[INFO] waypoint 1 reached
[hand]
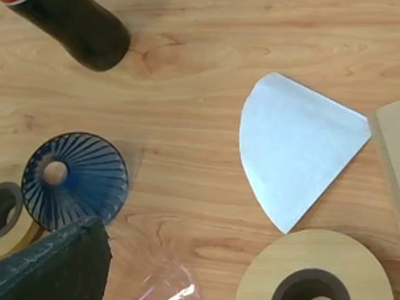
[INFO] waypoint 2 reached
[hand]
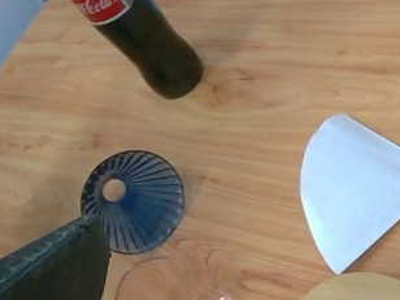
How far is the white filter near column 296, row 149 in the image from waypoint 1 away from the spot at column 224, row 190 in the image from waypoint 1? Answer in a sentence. I get 7.7 centimeters.
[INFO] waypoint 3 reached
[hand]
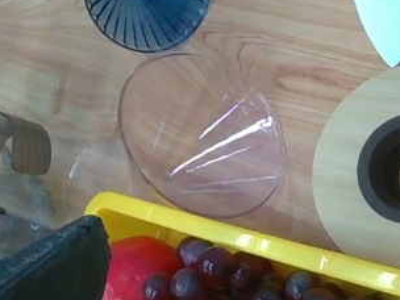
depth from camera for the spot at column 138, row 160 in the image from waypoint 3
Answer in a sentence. It's roughly 46.5 centimeters from the lens.
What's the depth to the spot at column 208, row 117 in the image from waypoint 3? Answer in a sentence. Its depth is about 42.9 centimeters.
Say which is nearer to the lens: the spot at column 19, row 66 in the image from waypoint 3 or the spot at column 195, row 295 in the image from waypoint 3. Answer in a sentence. The spot at column 195, row 295 in the image from waypoint 3 is closer.
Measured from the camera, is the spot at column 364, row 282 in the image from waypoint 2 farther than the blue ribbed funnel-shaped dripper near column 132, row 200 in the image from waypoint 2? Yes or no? No
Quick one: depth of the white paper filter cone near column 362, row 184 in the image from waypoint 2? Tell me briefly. 45.0 centimeters.
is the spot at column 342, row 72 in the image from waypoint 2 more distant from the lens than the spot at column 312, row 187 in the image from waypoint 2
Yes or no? Yes
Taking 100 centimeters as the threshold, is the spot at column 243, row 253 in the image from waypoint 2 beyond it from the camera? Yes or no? No
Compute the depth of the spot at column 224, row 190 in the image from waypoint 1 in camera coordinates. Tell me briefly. 49.8 centimeters.
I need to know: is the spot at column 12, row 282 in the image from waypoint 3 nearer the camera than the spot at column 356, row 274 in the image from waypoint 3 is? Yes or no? Yes
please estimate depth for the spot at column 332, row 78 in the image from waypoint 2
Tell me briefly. About 54.2 centimeters.
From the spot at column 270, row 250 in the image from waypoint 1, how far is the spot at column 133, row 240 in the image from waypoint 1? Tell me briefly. Around 15.2 centimeters.
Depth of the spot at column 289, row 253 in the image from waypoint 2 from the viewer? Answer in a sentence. The spot at column 289, row 253 in the image from waypoint 2 sits about 46.3 centimeters away.
